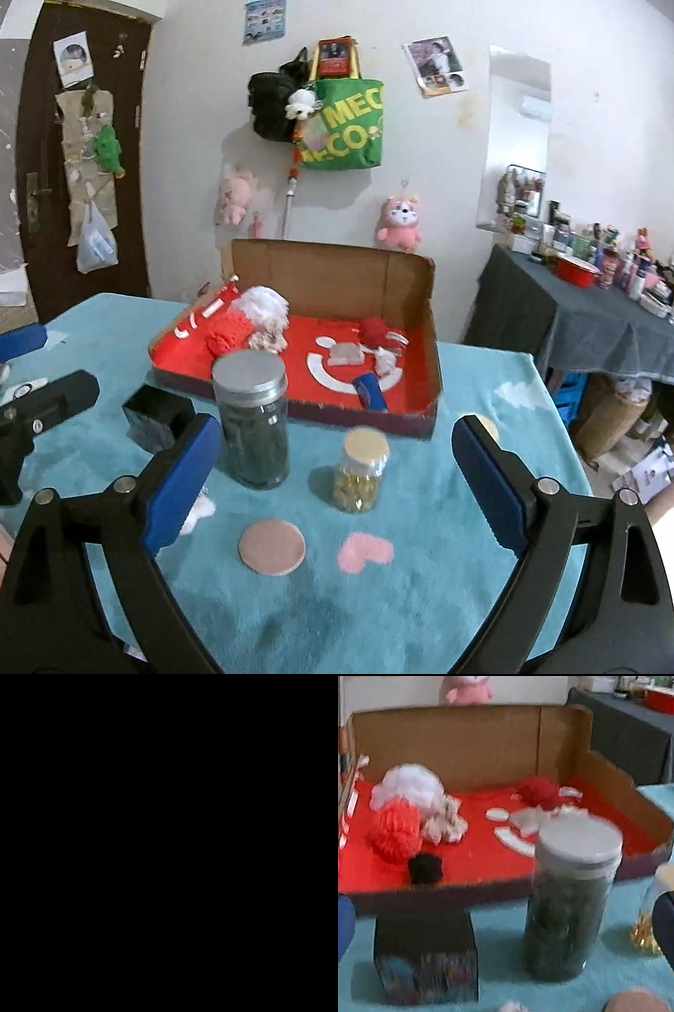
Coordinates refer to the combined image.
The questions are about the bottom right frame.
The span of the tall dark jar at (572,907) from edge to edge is 5.1 cm.
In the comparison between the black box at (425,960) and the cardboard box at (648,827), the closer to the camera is the black box.
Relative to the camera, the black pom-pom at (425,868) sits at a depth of 34.2 cm.
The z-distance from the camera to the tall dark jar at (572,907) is 22.4 cm.
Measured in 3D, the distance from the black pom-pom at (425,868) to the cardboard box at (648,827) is 26.0 cm.
